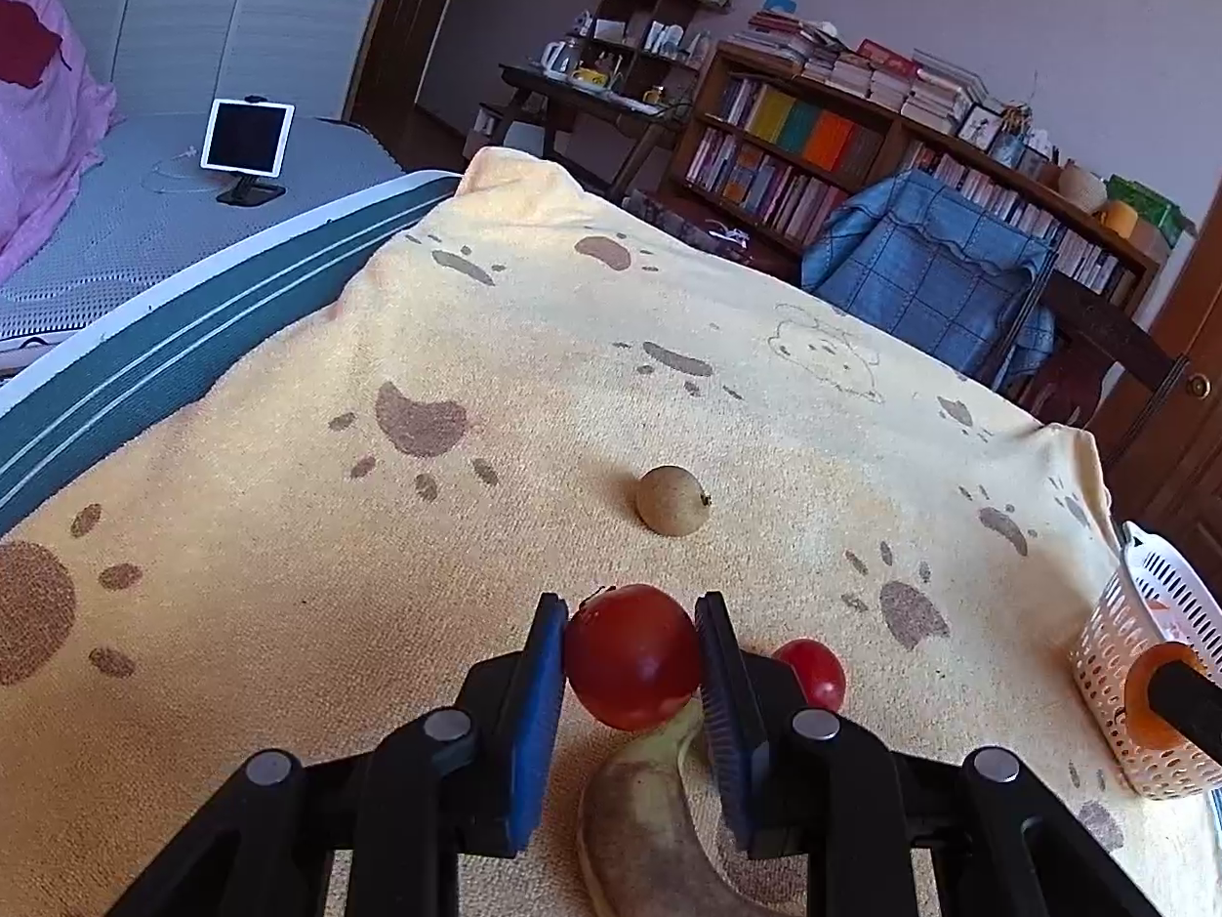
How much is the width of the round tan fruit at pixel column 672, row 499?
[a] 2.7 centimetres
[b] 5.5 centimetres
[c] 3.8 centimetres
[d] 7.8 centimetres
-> a
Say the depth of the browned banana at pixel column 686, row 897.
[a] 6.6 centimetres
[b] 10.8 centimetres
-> b
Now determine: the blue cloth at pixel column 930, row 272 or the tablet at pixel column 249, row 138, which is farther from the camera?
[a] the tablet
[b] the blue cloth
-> b
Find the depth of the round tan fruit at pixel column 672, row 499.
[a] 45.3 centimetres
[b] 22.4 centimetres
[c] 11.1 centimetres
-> b
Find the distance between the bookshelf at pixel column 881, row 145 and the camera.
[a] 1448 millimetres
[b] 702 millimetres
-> a
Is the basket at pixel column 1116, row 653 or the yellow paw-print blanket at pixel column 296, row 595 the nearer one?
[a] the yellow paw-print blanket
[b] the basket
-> a
